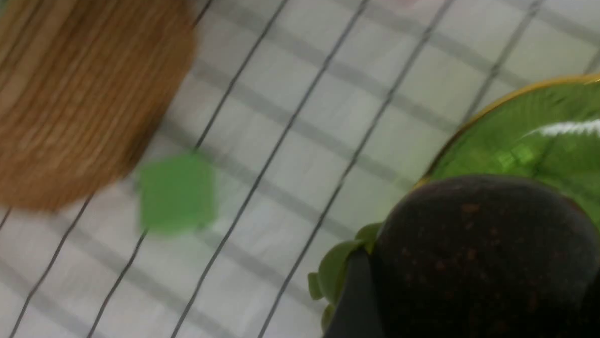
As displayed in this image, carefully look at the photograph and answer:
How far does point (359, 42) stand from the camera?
300 millimetres

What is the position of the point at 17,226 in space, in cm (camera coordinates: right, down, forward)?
(-19.6, 4.0, 31.9)

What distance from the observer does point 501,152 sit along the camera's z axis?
0.859ft

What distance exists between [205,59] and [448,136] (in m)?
0.169

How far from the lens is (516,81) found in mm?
283

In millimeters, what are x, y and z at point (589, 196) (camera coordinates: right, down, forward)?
(163, 15, 257)

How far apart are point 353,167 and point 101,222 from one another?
0.569 ft

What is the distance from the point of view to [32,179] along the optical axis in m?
0.247

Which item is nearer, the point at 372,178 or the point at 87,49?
the point at 87,49

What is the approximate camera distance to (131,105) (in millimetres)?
265

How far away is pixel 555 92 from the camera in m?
0.249

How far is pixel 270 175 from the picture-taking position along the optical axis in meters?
0.294

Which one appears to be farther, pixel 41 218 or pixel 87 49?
pixel 41 218

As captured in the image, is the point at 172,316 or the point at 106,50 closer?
the point at 106,50

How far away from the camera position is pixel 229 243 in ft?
0.960

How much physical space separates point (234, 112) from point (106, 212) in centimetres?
11.0

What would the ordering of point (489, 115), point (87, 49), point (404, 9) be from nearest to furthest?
point (87, 49), point (489, 115), point (404, 9)

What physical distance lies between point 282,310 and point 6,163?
16.7 centimetres

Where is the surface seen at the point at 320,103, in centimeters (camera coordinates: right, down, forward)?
(1.3, -4.3, 29.8)

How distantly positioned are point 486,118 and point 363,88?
7.8 cm

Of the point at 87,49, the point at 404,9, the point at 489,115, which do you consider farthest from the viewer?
the point at 404,9

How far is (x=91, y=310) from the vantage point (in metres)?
0.298

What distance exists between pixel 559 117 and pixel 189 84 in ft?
0.753
